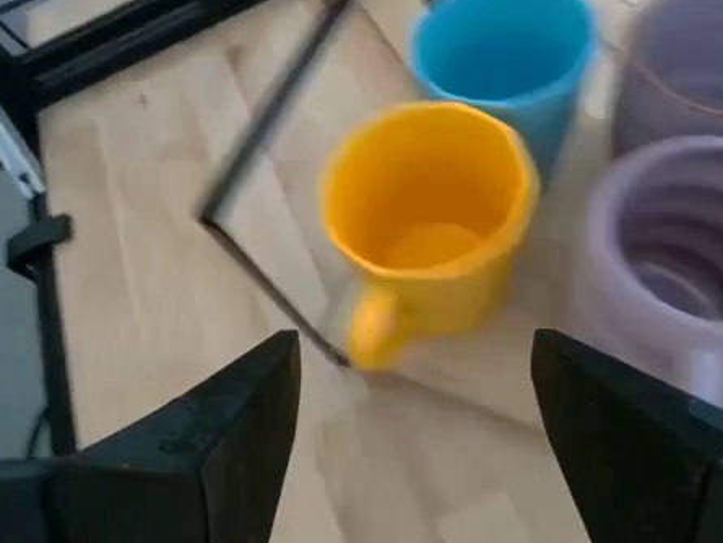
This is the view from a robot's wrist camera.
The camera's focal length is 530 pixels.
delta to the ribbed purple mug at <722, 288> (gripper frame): 141 mm right, 37 mm down, 113 mm forward
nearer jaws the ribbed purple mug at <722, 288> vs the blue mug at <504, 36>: the ribbed purple mug
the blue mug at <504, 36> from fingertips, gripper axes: 61 mm right, 69 mm up, 217 mm forward
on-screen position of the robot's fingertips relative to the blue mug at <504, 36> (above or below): below
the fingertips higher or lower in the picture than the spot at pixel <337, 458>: higher
